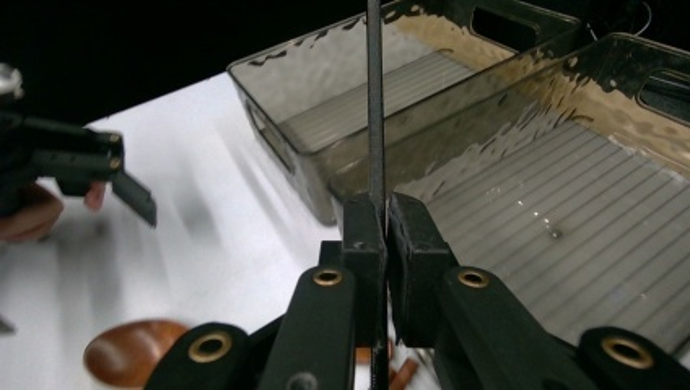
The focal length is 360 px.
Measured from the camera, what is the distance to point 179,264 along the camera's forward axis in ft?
0.89

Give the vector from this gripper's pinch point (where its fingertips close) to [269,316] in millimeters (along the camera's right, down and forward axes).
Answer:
(-59, 73, 121)

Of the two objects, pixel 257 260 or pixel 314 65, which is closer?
pixel 257 260

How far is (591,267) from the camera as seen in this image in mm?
225

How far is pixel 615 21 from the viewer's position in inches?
48.59

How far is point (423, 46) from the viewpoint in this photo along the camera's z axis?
0.41 metres

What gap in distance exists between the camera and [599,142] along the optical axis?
0.30 m

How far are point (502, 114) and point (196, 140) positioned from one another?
0.30 metres

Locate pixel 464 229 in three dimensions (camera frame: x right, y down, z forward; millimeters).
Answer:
(87, 25, 256)

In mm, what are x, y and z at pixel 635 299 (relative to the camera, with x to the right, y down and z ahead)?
(173, 62, 209)

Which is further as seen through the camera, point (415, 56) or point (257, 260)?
point (415, 56)

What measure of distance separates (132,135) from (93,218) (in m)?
0.12

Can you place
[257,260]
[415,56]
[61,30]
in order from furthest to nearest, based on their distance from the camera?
1. [61,30]
2. [415,56]
3. [257,260]

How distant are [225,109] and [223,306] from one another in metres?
0.25

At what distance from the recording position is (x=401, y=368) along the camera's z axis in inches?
7.69

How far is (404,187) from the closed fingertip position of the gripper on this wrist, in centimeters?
14.5

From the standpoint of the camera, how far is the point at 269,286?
0.25 meters

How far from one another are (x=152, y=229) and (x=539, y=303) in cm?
29.7

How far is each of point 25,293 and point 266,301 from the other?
0.648 feet

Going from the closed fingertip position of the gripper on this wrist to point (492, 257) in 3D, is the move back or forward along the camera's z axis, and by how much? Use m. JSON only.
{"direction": "forward", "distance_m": 0.127}

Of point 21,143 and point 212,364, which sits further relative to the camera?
point 21,143

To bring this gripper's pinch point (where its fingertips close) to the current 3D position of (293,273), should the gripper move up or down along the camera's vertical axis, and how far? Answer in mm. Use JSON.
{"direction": "down", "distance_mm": 50}

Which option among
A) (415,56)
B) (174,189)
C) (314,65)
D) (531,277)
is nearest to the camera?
(531,277)

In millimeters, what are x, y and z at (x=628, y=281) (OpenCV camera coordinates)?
(175, 54, 216)

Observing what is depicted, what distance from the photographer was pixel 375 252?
71 mm

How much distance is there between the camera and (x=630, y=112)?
282 millimetres

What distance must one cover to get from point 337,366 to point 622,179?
12.13 inches
